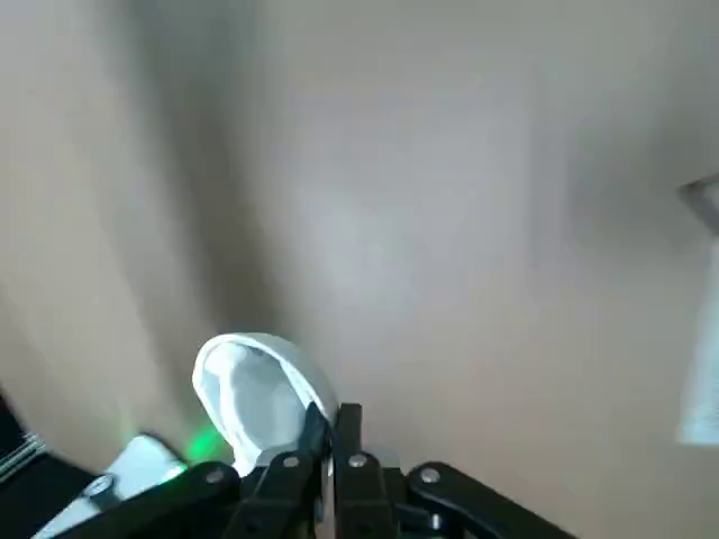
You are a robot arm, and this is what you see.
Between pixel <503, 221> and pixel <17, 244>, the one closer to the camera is pixel <503, 221>.
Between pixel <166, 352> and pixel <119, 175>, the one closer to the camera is pixel <119, 175>.
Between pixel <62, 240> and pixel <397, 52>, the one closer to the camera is pixel <397, 52>.
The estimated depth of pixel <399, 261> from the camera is 17 in.
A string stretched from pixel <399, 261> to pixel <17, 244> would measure 29 in.
